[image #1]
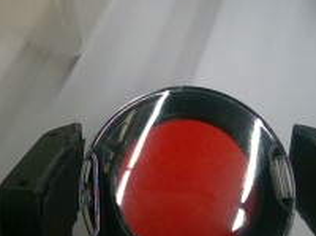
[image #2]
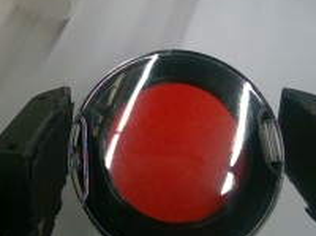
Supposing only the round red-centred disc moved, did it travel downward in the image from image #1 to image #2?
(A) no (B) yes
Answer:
(A) no
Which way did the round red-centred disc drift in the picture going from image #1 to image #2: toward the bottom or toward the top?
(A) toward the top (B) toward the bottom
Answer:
(A) toward the top
